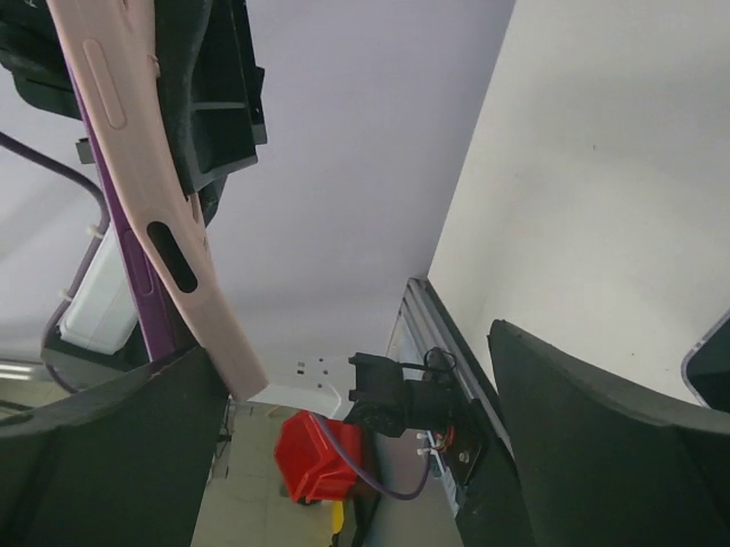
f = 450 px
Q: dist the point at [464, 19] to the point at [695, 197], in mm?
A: 519
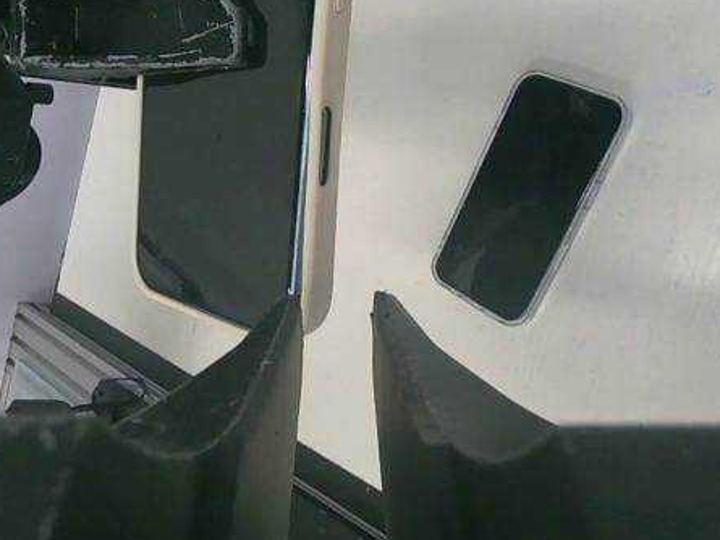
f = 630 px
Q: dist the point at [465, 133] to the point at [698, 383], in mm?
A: 204
